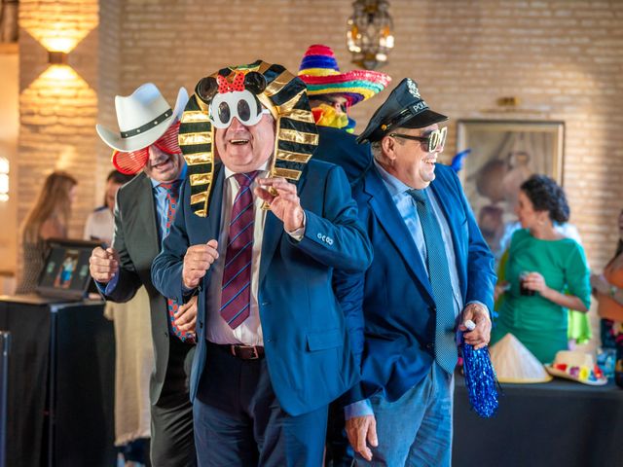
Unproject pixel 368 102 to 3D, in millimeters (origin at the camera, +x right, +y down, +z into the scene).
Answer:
(581, -1337, 8242)

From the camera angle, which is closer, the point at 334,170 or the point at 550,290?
the point at 334,170

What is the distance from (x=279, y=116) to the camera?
2.08 metres

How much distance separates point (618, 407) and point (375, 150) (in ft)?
6.00

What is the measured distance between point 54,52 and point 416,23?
360 centimetres

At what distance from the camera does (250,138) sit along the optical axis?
208 centimetres

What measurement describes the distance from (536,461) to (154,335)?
1827 mm

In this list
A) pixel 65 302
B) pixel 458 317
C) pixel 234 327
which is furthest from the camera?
pixel 65 302

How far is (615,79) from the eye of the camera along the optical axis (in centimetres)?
798

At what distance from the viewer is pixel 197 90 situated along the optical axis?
84.8 inches

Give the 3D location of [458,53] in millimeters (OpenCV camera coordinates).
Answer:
(1479, -1813, 8148)

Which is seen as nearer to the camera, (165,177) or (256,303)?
(256,303)

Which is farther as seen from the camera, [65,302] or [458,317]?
[65,302]

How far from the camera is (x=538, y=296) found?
4.45 metres

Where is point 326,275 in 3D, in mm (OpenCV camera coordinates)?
(40, 112, 2135)

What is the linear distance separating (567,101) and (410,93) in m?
6.10

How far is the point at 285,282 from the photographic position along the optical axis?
206 cm

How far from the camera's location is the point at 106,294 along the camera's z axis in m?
2.79

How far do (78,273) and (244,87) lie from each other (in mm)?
2566

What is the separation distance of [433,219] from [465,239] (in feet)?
0.51

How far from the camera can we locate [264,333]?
2.04 meters

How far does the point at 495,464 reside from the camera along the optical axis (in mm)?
3598

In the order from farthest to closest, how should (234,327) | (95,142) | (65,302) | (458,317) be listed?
1. (95,142)
2. (65,302)
3. (458,317)
4. (234,327)
